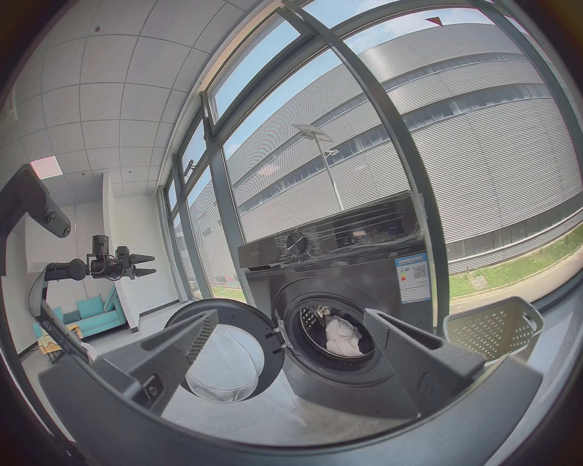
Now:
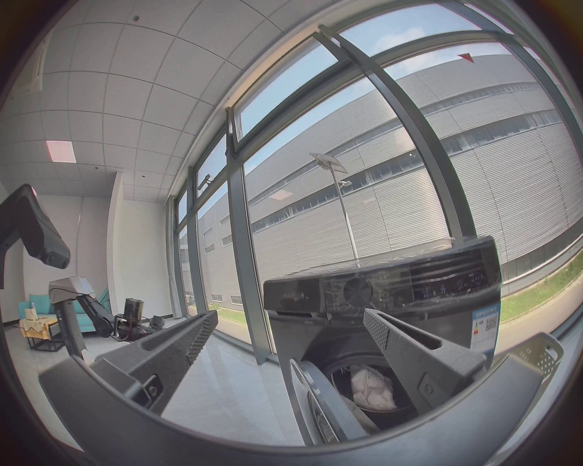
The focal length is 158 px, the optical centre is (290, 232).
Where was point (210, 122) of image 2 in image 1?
[186, 108]
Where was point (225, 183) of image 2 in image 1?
[208, 167]
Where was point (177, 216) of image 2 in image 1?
[168, 205]
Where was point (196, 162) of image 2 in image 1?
[179, 149]
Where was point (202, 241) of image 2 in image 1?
[197, 226]
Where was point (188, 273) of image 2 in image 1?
[187, 260]
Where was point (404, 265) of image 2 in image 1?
[328, 219]
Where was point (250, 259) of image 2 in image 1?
[239, 234]
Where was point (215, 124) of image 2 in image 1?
[191, 110]
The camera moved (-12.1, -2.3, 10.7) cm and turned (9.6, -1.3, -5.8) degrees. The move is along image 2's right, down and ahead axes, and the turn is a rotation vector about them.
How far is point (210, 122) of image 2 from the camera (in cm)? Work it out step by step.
In image 1: (186, 108)
Lens distortion: too large to triangulate
Estimated depth ~ 183.4 cm
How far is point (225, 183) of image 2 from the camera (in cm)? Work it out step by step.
In image 1: (208, 167)
Lens distortion: too large to triangulate
Estimated depth ~ 189.1 cm
